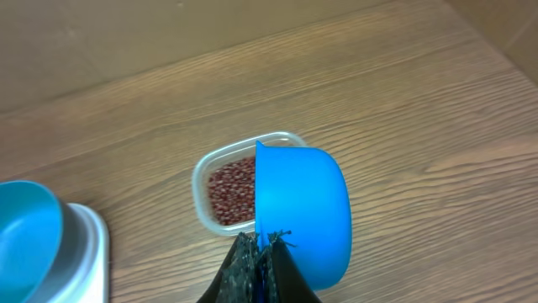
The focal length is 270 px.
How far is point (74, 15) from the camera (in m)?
0.440
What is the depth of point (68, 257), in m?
0.318
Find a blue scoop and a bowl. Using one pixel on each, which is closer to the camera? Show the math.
Blue scoop: pixel (301, 190), depth ≈ 10.4 cm
Bowl: pixel (238, 151), depth ≈ 38.0 cm
Comparison: 10.4 < 38.0
Answer: blue scoop
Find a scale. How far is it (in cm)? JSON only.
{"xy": [81, 286], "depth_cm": 35.1}
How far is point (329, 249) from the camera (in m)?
0.097
